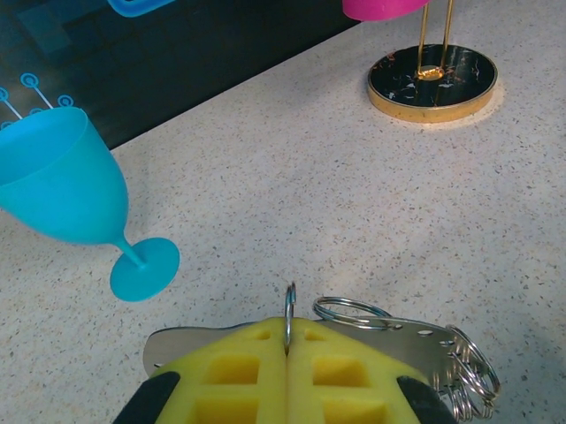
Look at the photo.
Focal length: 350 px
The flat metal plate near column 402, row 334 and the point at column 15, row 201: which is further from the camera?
The point at column 15, row 201

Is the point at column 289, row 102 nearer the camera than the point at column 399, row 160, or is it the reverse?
The point at column 399, row 160

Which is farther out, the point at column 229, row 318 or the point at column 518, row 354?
The point at column 229, row 318

